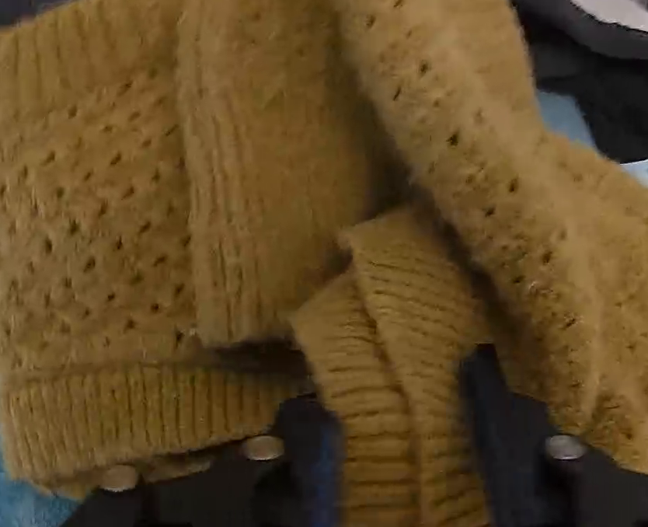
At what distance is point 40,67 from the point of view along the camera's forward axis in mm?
117

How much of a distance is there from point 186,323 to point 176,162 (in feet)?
0.150

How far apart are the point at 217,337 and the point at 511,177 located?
0.091 metres

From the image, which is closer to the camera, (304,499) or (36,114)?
(304,499)

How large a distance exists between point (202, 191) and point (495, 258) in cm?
8.2

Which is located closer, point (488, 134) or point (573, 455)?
point (573, 455)

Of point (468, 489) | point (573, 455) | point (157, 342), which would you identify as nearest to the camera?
point (573, 455)

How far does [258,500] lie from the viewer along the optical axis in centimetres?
7.3

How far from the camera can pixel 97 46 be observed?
0.123m

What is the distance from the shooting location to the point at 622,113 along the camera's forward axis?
10.14 inches

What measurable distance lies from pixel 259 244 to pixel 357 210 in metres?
0.033

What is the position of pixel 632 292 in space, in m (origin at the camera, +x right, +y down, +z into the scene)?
(0.116, 0.013, 0.155)

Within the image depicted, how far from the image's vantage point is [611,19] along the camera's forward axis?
8.64 inches

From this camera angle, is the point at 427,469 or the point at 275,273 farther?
the point at 275,273

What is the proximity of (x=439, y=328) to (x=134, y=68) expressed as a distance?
0.118 m

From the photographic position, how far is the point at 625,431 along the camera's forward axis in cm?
11.8

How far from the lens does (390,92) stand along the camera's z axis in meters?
0.122

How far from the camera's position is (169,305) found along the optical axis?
5.20 inches

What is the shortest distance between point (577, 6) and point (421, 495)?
263mm

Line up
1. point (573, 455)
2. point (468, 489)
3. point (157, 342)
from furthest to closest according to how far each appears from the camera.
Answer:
1. point (157, 342)
2. point (468, 489)
3. point (573, 455)

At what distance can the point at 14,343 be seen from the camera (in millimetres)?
118

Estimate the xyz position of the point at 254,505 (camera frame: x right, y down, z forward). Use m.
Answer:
(-0.013, 0.040, 0.071)

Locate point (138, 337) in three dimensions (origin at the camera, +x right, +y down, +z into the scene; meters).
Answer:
(-0.054, 0.021, 0.129)
